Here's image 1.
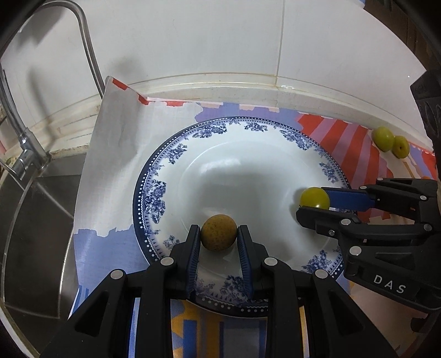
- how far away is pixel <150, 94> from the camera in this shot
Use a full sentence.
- Relative to the camera, pixel <150, 94> sits at a depth of 22.1 cm.
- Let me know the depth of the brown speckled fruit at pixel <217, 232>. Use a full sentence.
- The brown speckled fruit at pixel <217, 232> lies at roughly 11.1 cm from the camera.
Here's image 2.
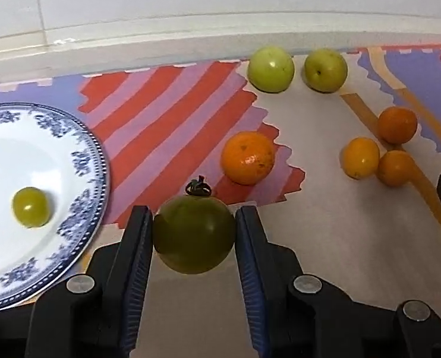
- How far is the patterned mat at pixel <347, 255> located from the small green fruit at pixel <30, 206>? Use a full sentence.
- The 3D distance between the patterned mat at pixel <347, 255> and the small green fruit at pixel <30, 206> comes to 22.6 cm.
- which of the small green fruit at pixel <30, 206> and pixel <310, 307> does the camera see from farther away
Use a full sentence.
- Comparing pixel <310, 307> and the small green fruit at pixel <30, 206>, the more distant object is the small green fruit at pixel <30, 206>.
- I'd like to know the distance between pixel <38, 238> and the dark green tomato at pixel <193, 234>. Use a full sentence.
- As the crow flies, pixel <38, 238> to the dark green tomato at pixel <193, 234> is 16.8 cm.
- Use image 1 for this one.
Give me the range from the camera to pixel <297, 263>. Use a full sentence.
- The picture puts pixel <297, 263> at a depth of 11.1 cm.
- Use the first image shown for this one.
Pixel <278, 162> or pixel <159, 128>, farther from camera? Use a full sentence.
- Ranking pixel <278, 162> and pixel <159, 128> by depth, the farther comes out as pixel <159, 128>.
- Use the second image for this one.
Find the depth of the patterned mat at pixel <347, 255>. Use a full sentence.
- Measured from the camera, the patterned mat at pixel <347, 255> is 25.2 cm away.
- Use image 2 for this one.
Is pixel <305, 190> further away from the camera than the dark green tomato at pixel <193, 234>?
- yes
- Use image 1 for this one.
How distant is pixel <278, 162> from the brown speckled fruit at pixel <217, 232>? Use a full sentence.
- The brown speckled fruit at pixel <217, 232> and pixel <278, 162> are 10.8 cm apart.
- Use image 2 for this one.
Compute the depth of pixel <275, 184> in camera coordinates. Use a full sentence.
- The camera is separated from pixel <275, 184> by 29.4 cm.
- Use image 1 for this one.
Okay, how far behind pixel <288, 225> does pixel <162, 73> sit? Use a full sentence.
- The depth offset of pixel <162, 73> relative to pixel <288, 225> is 7.2 cm.
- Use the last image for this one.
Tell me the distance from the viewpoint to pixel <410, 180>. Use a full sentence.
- The camera sees pixel <410, 180> at a depth of 30.6 cm.
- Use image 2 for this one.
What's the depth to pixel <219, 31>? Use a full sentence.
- Seen from the camera, pixel <219, 31> lies at a depth of 37.8 cm.
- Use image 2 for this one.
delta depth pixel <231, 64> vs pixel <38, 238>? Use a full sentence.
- The depth of pixel <231, 64> exceeds that of pixel <38, 238> by 16.2 cm.
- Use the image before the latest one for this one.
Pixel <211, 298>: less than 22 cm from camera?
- yes
